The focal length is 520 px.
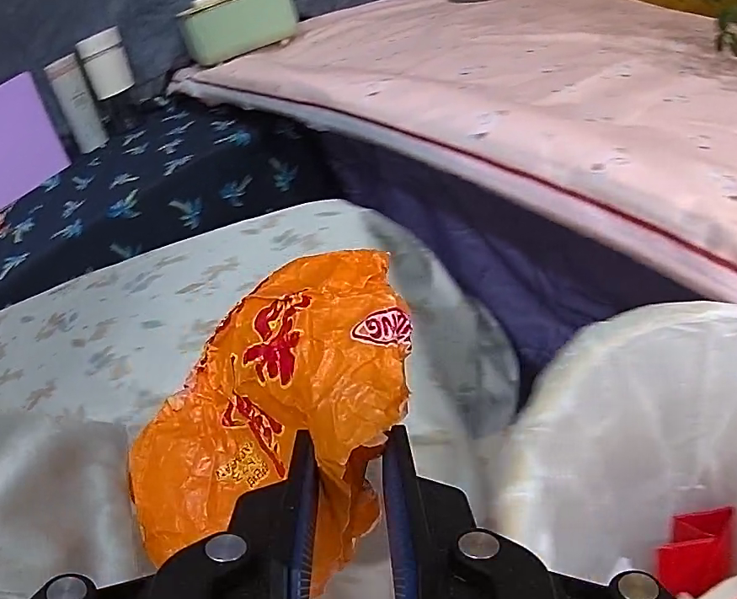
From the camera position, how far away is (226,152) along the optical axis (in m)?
0.69

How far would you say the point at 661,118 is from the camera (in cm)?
38.0

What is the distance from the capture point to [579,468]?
268mm

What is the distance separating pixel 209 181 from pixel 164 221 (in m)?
0.08

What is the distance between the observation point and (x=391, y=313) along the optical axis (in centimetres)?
11.5

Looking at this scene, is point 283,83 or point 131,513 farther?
point 283,83

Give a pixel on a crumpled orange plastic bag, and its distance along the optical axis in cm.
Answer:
(282,393), 11.9 cm

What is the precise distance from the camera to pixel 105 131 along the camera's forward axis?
869 mm

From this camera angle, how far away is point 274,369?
123 mm

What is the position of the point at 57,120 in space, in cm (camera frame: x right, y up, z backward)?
(-57.2, 33.8, -80.6)

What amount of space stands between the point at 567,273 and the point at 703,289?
30.3 centimetres

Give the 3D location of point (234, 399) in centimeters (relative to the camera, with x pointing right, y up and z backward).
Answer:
(-3.9, -2.9, -14.9)

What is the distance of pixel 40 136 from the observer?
0.77 meters

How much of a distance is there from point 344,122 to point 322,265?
395 mm

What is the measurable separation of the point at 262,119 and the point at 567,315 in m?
0.51

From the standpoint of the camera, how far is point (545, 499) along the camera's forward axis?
0.20 metres

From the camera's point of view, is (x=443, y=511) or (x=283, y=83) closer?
(x=443, y=511)

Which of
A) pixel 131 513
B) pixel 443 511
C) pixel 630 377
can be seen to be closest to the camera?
pixel 443 511
